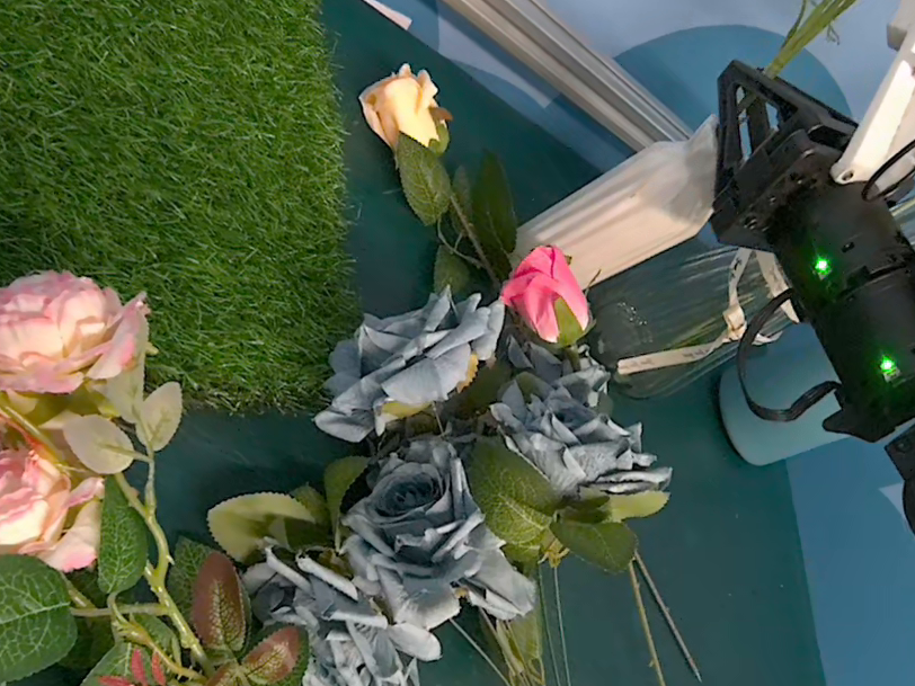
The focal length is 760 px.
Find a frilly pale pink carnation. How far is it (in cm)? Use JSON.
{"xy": [49, 331], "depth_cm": 24.6}
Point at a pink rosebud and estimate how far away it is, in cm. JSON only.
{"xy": [544, 284], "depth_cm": 42.9}
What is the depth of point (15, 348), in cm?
24.2
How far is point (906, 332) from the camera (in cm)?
32.9
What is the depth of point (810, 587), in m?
0.789
